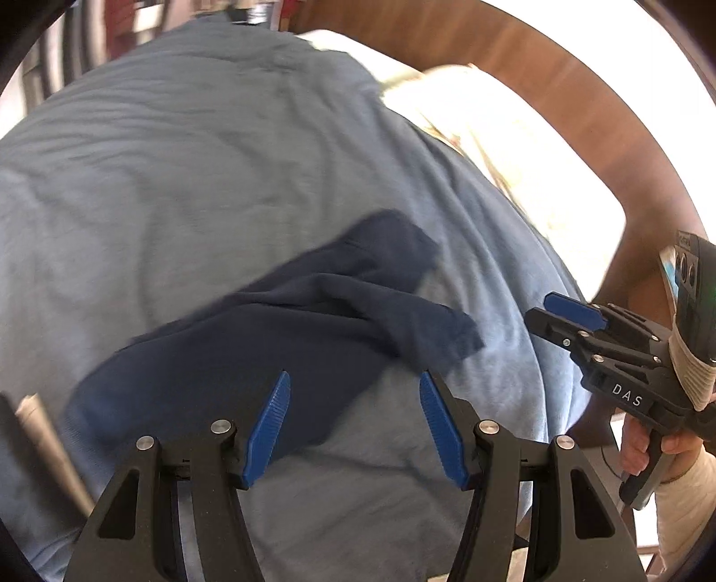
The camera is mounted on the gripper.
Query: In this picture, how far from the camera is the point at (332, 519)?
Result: Close to 22.8 cm.
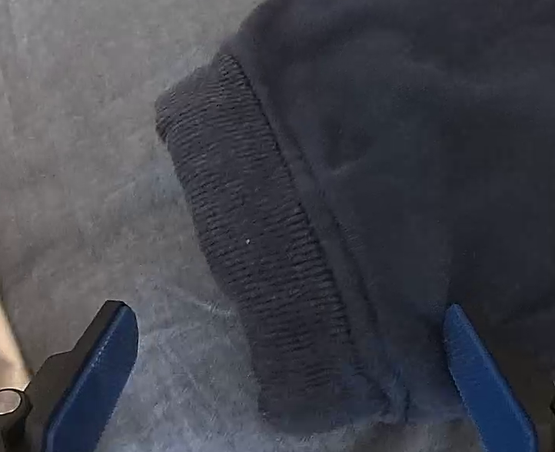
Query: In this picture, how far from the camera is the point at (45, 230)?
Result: Close to 16.9 cm.
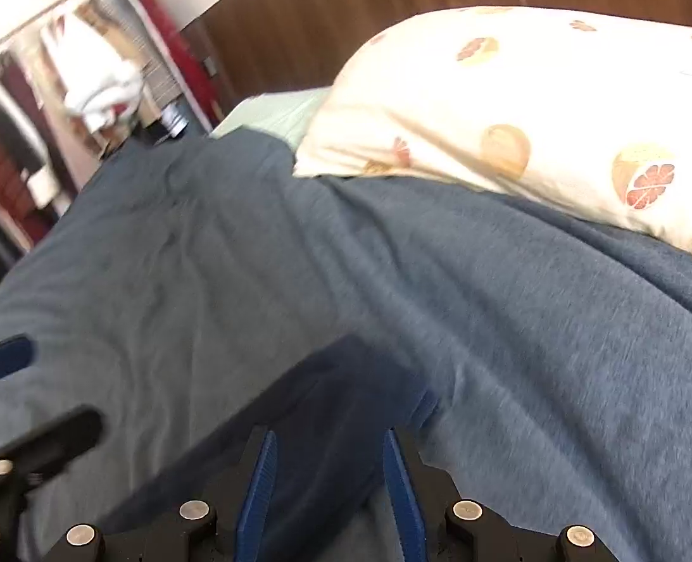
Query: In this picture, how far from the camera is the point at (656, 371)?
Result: Close to 14.8 cm.
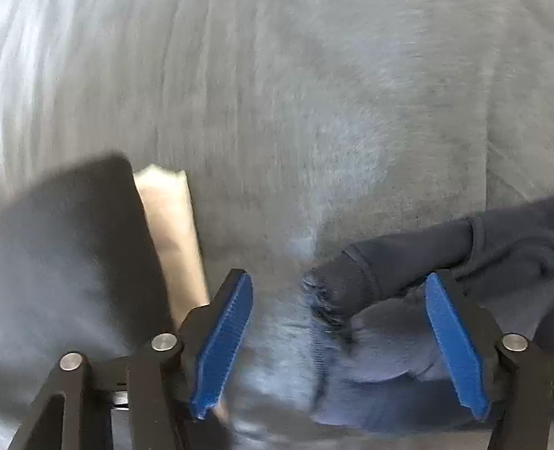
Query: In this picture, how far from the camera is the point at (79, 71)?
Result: Close to 27.2 cm.
